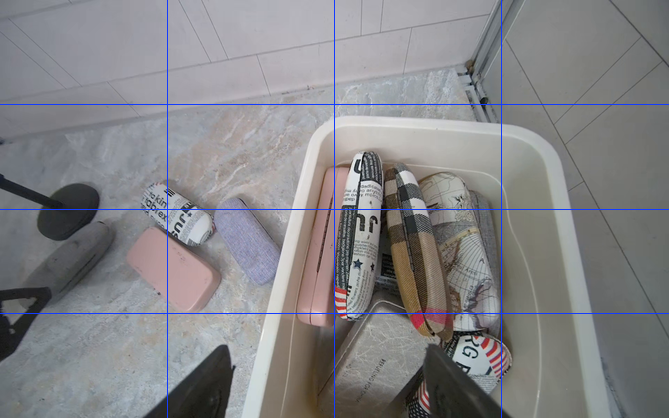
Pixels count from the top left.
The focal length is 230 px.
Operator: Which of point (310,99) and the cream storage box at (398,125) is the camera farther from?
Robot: point (310,99)
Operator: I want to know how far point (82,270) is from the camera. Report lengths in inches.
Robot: approximately 16.5 inches
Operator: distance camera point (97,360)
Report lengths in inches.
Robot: approximately 14.6 inches
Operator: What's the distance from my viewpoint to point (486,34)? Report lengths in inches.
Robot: approximately 17.7 inches
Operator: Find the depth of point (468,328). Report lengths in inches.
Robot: approximately 8.2 inches
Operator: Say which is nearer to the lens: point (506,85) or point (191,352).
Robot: point (191,352)
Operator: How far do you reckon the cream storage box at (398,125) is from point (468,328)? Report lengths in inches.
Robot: approximately 7.6 inches
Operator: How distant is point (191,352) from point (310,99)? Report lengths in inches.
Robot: approximately 19.6 inches
